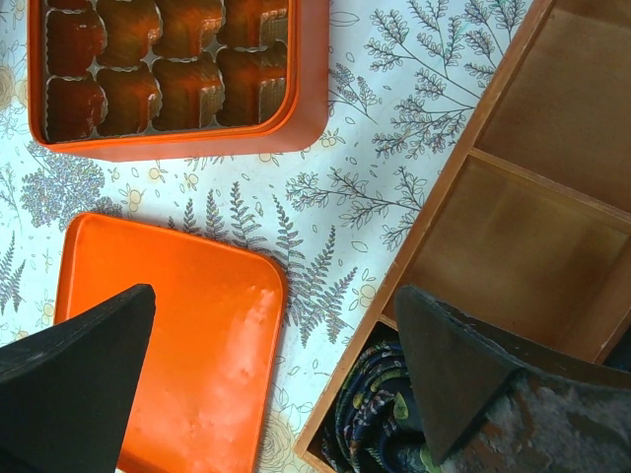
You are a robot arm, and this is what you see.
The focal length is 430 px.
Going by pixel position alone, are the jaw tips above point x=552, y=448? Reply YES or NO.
YES

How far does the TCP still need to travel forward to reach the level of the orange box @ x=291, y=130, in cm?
roughly 10.7 cm

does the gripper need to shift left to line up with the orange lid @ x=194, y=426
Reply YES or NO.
YES

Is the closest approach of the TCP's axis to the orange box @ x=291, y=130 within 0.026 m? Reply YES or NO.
YES

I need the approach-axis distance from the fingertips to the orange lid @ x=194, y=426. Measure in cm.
roughly 1.0 cm

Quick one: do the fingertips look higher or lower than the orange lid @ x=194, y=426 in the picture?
higher

